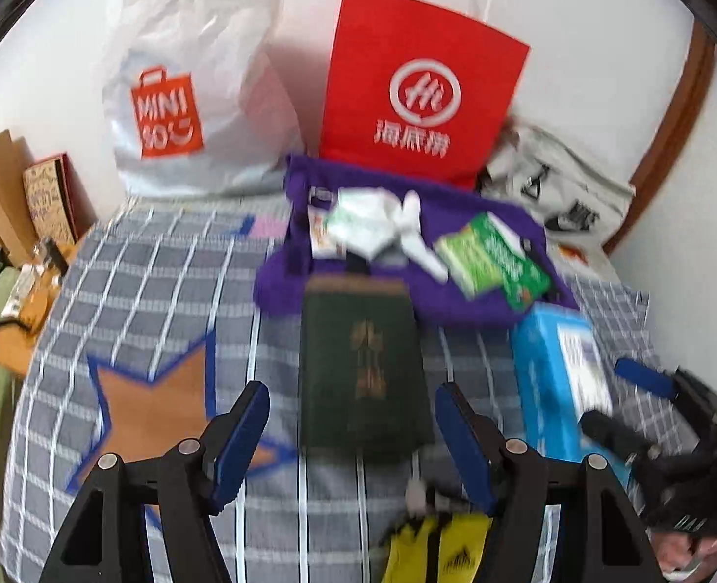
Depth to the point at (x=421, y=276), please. Around 12.4 inches.
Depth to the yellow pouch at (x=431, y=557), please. Around 5.3 inches.
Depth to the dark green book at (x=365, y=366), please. Around 7.0 inches.
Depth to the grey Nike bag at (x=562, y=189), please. Around 14.7 inches.
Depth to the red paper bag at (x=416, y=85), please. Around 11.3 inches.
